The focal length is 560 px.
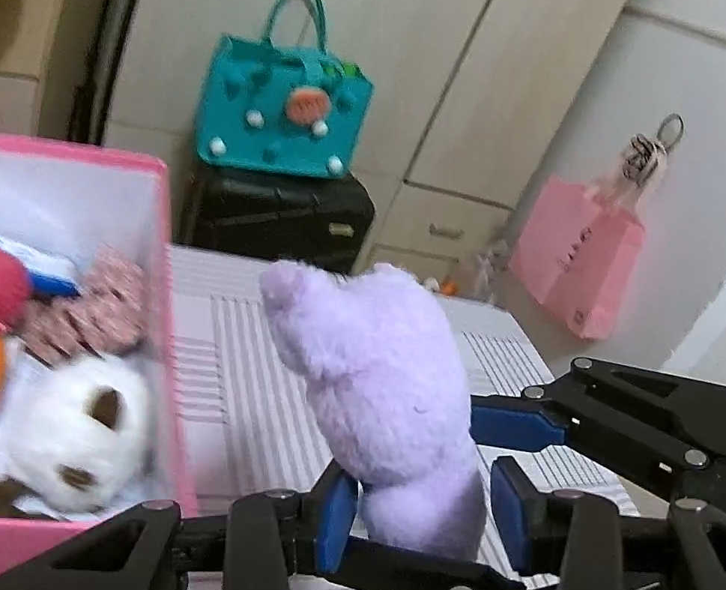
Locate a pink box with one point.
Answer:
(37, 542)

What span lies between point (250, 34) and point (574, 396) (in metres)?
1.022

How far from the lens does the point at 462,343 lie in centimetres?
54.7

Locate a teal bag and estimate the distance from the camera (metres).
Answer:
[282, 100], 0.925 metres

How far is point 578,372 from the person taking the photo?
19.2cm

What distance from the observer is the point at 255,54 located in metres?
0.957

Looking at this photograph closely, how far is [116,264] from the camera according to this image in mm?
353

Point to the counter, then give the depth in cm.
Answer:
(240, 355), 41.1 cm

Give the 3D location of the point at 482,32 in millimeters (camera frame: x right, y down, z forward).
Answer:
(250, -584, 1123)

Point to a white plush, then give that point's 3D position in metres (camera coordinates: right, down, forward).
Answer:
[76, 430], at (-0.133, 0.059, 0.227)

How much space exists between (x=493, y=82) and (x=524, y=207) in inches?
14.30

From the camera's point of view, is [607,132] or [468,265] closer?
[607,132]

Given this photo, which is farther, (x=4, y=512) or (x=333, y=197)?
(x=333, y=197)

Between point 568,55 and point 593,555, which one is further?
point 568,55

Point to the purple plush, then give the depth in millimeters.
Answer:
[382, 392], 136 millimeters

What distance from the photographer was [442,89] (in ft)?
3.897

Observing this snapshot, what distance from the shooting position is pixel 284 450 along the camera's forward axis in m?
0.353

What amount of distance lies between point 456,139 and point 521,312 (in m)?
0.450

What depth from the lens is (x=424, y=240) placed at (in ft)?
4.748

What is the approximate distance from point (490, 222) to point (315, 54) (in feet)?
2.622

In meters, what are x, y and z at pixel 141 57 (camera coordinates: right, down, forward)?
(-0.430, -0.458, 0.949)

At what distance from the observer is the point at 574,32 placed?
116.9 cm
